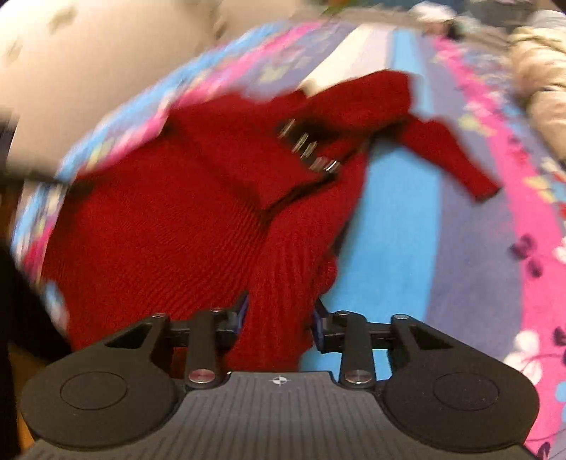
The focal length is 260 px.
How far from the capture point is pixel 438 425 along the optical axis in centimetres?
3.6

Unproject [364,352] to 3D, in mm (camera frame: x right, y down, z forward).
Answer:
(24, 33, 68)

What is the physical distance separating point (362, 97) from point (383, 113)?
36mm

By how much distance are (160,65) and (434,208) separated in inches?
81.61

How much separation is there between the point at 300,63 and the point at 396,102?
493mm

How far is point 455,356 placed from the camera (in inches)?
2.23

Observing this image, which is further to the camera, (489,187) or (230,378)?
(489,187)

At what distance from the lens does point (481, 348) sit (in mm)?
180

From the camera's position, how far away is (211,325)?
85 millimetres

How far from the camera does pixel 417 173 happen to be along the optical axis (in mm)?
322

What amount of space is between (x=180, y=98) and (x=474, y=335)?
30.97 inches

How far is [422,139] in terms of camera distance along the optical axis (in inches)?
13.14

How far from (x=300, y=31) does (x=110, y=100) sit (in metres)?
1.236

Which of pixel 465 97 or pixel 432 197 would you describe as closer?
pixel 432 197

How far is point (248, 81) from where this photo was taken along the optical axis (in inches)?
24.23

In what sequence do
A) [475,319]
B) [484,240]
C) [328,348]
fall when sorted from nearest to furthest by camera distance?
[328,348] < [475,319] < [484,240]

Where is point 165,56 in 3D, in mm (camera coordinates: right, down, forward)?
(-871, -1374, 1530)

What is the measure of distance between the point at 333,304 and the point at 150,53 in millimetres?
2060

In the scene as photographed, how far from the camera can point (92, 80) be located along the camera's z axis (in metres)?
1.103

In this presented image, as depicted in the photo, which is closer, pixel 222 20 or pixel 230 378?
pixel 230 378

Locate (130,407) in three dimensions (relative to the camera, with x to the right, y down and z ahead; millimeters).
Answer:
(-32, 36, 41)

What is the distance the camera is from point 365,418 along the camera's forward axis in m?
0.043

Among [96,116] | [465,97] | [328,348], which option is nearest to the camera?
[328,348]
